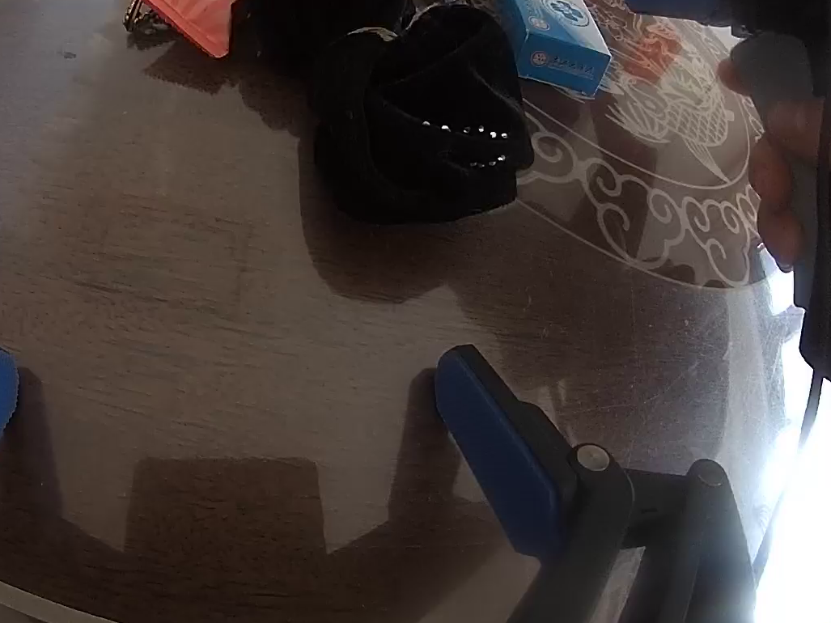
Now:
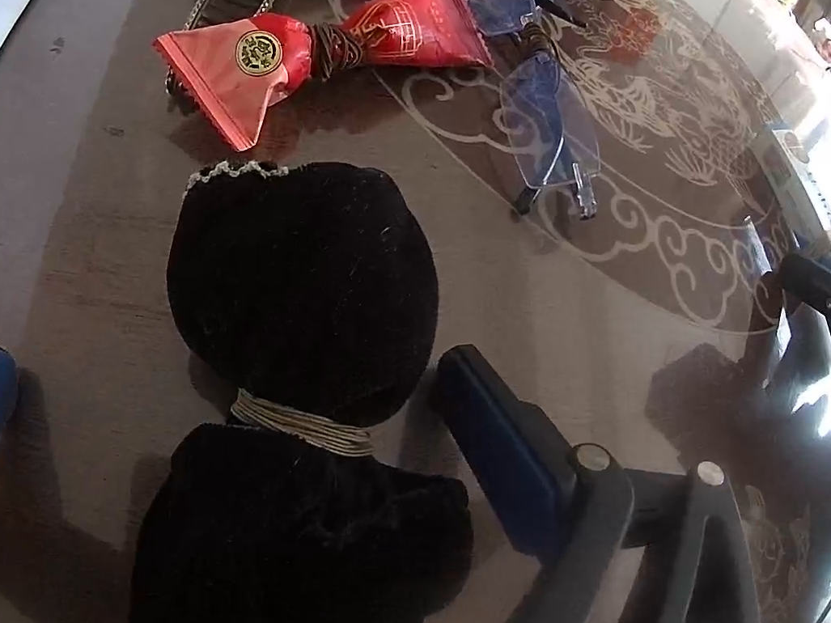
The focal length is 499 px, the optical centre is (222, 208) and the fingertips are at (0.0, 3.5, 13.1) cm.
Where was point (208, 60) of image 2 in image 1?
out of view
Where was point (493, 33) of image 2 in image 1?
out of view
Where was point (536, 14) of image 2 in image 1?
out of view
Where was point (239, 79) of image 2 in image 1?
[204, 4]
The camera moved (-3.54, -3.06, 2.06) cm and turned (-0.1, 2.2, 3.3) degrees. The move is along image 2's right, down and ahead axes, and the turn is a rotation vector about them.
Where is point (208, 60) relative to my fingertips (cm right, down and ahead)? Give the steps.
Same point in image 1: out of view, so can't triangulate
Estimated depth ≈ 14.7 cm
Right of the camera = (x − centre x) × depth / focal length = (208 − 222) × 14.7 / 499 = -0.4 cm
Down from the camera = (y − centre y) × depth / focal length = (60 − 208) × 14.7 / 499 = -4.4 cm
From the fingertips = (right, down, depth) − fingertips = (-0.4, -4.4, 14.7) − (0.0, 3.5, 13.1) = (-0.4, -7.9, 1.6) cm
Between the fingers? no
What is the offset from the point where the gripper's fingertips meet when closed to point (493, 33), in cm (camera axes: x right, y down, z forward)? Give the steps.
Same point in image 1: out of view, so can't triangulate
Estimated depth ≈ 17.0 cm
Right of the camera ≈ 10.9 cm
Down from the camera ≈ -7.0 cm
From the fingertips = (right, down, depth) − fingertips = (10.9, -7.0, 17.0) − (0.0, 3.5, 13.1) = (10.9, -10.5, 3.9) cm
Between the fingers? no
